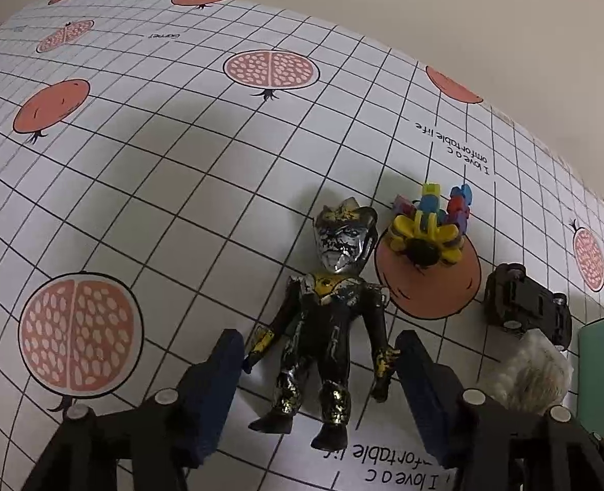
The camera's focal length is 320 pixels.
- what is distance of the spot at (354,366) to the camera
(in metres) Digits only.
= 0.129
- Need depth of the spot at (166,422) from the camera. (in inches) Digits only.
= 2.6
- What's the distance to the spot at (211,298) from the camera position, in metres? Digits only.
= 0.131
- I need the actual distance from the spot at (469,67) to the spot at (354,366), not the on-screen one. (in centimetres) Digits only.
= 30.0
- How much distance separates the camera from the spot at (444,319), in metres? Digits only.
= 0.147
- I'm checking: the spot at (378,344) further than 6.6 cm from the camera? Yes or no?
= yes
